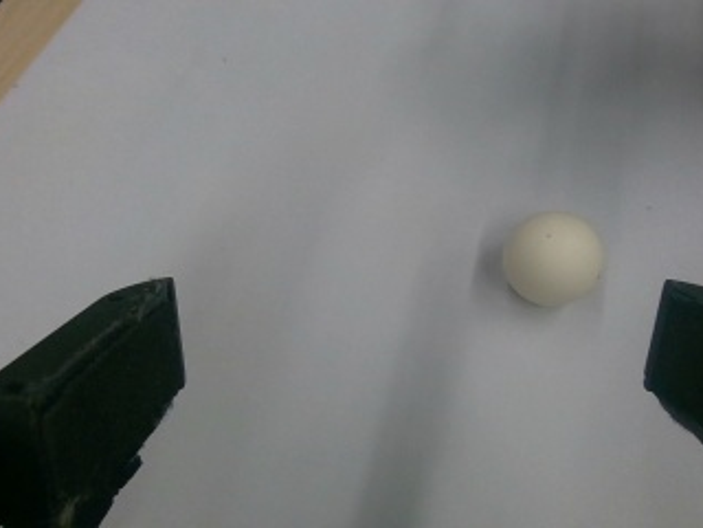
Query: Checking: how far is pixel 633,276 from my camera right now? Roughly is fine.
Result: 212 mm
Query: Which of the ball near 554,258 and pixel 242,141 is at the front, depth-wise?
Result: the ball near 554,258
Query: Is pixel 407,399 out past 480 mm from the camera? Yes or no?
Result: no
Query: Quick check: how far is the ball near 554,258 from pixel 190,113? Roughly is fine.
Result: 218 mm
